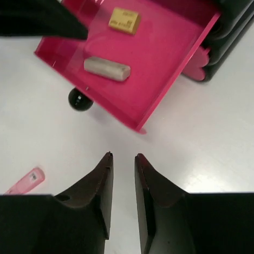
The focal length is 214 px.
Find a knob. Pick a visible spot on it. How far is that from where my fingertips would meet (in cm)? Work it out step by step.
Where the fingertips would meet: at (123, 157), depth ~ 14.9 cm
Knob: at (81, 99), depth ~ 25.0 cm
Forward = object depth - fingertip depth = 25.0 - 14.9 = 10.1 cm
Right of the fingertips ~ -5.2 cm
Down from the fingertips ~ -5.4 cm
Straight-line distance = sqrt(forward**2 + right**2 + down**2) = sqrt(10.1**2 + (-5.2)**2 + (-5.4)**2) = 12.6 cm
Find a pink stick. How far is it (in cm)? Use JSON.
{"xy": [25, 182], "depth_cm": 36.3}
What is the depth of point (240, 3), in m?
0.19
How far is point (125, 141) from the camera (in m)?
0.35
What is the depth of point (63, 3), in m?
0.26
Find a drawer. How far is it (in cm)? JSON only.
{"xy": [167, 48], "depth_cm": 23.7}
